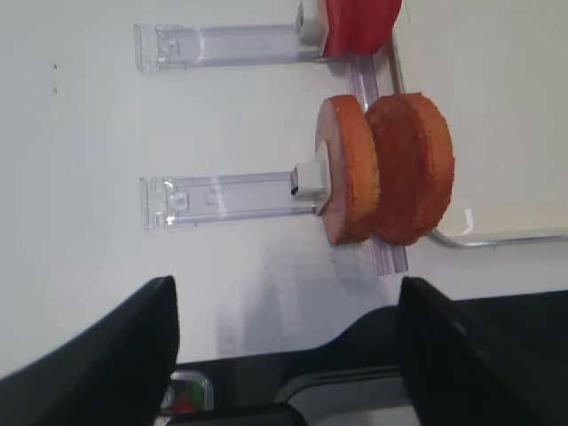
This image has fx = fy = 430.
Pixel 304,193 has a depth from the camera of 29 cm.
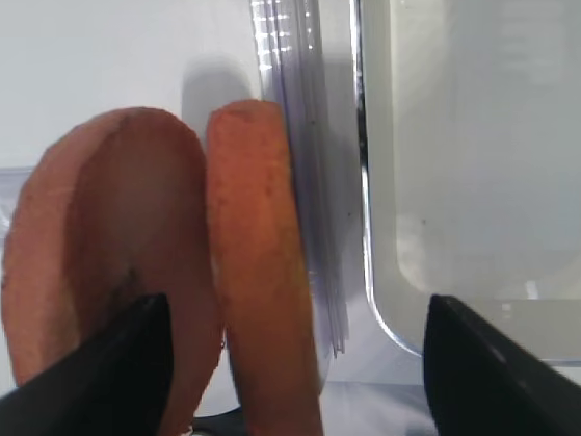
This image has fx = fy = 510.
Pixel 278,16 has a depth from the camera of 16 cm.
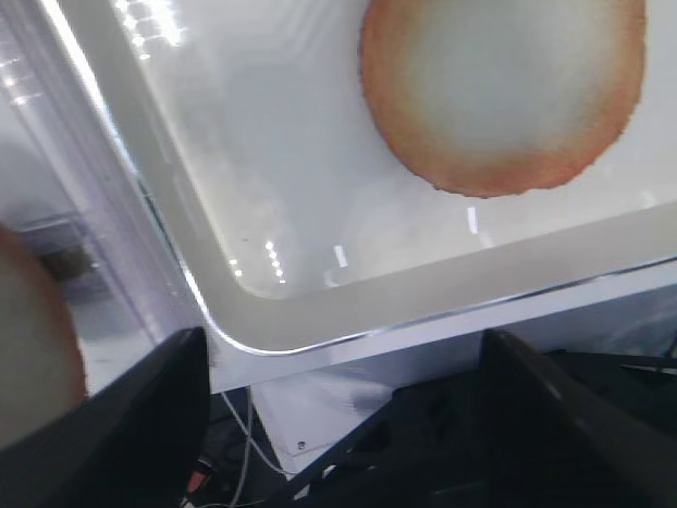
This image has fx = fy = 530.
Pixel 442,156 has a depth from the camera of 19 cm.
